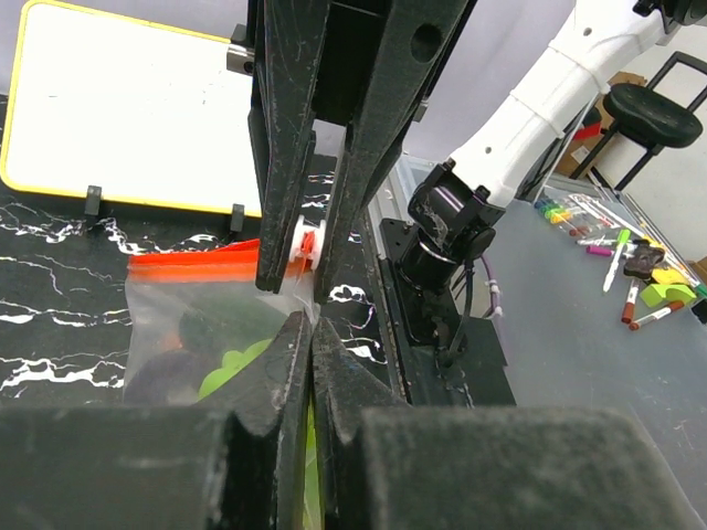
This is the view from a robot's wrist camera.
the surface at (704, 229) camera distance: 2270 millimetres
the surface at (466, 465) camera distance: 32 millimetres
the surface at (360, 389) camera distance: 89 millimetres
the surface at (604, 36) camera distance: 409 millimetres
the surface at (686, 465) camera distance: 521 millimetres
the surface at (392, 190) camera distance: 708 millimetres
